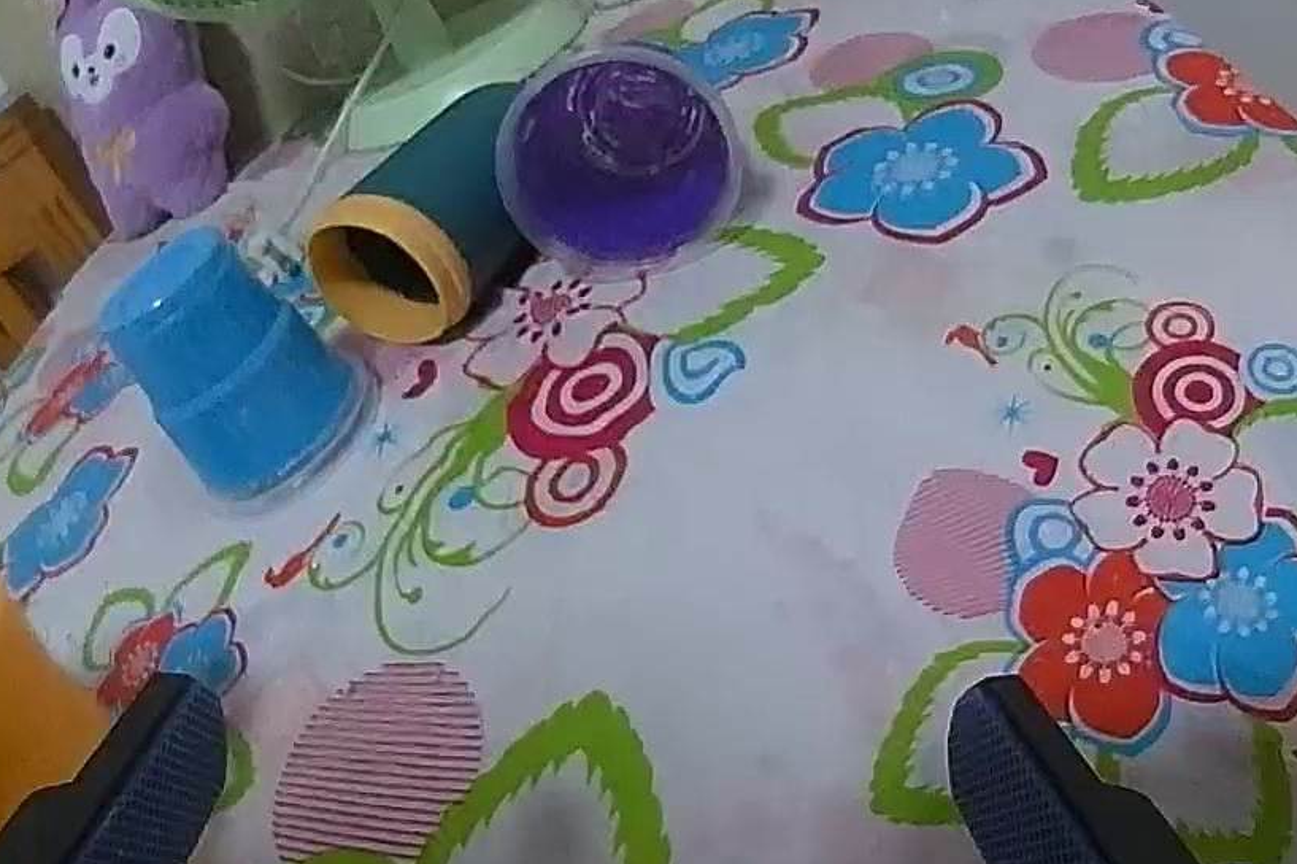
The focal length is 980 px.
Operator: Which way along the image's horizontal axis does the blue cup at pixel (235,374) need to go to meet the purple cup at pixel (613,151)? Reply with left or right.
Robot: right
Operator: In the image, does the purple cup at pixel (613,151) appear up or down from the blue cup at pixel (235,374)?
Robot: up
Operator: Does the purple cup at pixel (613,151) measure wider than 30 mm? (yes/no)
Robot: yes
